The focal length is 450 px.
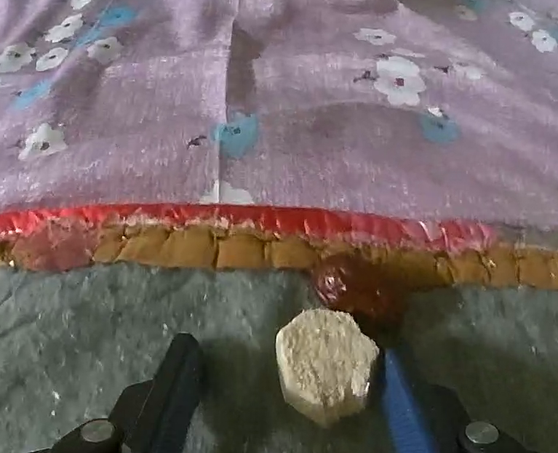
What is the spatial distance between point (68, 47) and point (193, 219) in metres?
0.15

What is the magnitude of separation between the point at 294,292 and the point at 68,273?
0.07 m

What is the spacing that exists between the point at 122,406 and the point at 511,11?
33.4 cm

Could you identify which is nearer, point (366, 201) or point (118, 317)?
point (118, 317)

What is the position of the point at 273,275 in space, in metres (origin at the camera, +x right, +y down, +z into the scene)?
(-0.002, 0.015, 0.133)

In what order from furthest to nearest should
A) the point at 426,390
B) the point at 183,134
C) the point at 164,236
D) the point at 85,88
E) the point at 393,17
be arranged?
the point at 393,17 > the point at 85,88 > the point at 183,134 > the point at 164,236 > the point at 426,390

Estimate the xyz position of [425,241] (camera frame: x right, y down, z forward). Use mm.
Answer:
(48, 5, 142)

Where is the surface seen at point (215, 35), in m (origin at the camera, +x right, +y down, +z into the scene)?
(-0.032, -0.095, 0.208)

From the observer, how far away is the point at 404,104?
0.19 metres

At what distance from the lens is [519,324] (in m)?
0.13

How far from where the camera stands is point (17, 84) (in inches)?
7.64

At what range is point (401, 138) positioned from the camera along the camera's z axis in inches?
6.86

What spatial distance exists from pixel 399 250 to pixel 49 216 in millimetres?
118

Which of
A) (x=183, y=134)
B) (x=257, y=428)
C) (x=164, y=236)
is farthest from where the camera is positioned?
(x=183, y=134)

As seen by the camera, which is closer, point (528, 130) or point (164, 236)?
point (164, 236)

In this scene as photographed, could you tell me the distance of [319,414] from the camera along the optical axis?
0.10m

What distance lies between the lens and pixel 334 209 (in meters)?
0.15

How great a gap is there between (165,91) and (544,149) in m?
0.17

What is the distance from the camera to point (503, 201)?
15.9 centimetres

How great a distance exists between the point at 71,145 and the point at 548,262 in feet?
0.62

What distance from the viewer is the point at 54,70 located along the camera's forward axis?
199 millimetres

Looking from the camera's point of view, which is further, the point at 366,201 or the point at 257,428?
the point at 366,201

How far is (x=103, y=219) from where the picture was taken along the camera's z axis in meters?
0.14
